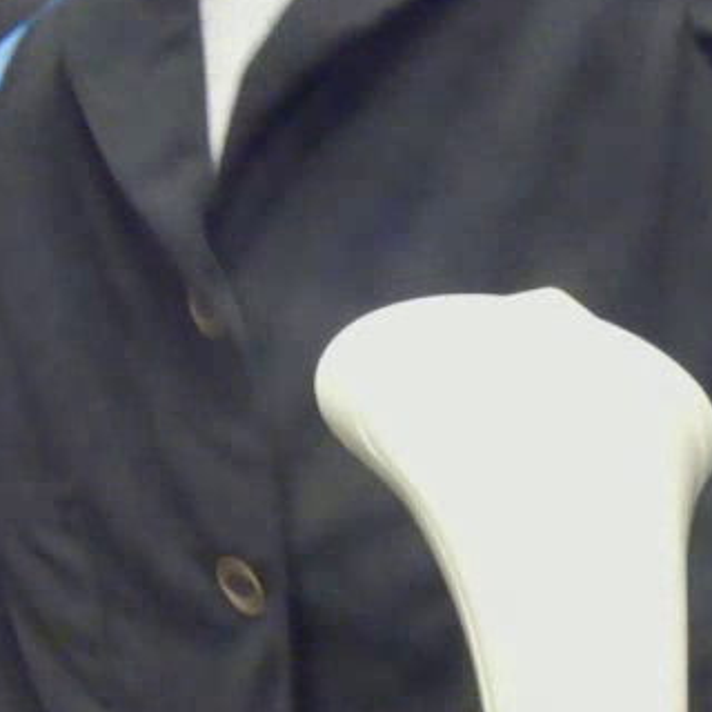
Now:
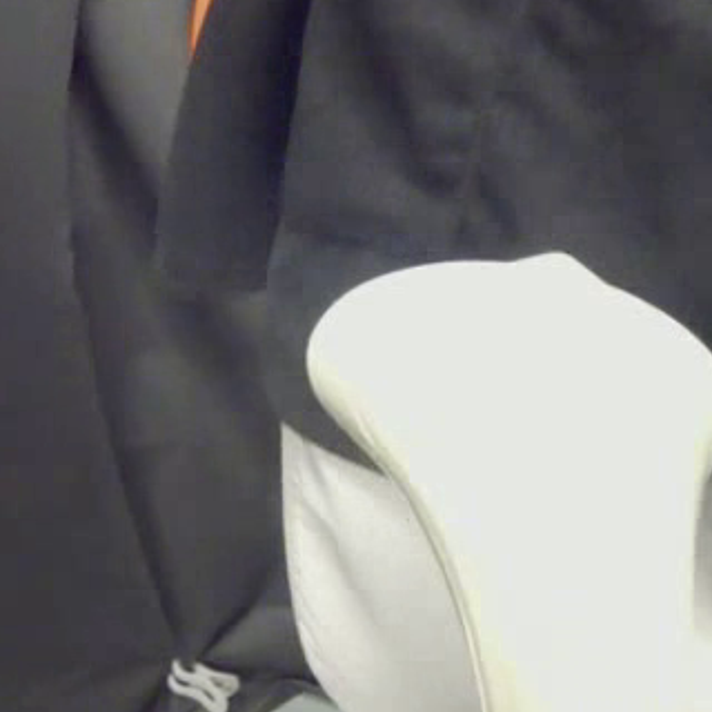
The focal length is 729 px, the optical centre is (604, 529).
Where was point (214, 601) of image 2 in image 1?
out of view
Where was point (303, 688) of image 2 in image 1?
out of view
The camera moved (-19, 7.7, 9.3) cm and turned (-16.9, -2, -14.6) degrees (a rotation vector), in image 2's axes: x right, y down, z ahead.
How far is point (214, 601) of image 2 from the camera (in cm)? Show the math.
In image 1: out of view, so can't triangulate
Depth ≈ 111.5 cm
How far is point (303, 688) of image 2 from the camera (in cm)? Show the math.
In image 1: out of view, so can't triangulate
Depth ≈ 119.6 cm
